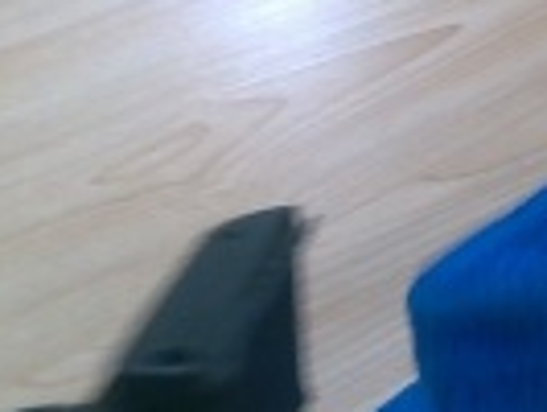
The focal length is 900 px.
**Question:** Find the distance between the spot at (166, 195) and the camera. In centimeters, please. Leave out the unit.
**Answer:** 25.1

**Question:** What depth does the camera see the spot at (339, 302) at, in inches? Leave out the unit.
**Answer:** 8.9

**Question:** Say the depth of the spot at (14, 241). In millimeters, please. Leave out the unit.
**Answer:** 241

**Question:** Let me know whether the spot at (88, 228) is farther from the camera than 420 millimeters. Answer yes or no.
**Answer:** no

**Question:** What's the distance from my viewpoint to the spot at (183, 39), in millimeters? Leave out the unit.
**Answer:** 295

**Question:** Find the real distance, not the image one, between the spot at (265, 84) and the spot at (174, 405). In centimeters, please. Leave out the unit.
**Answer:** 21.6

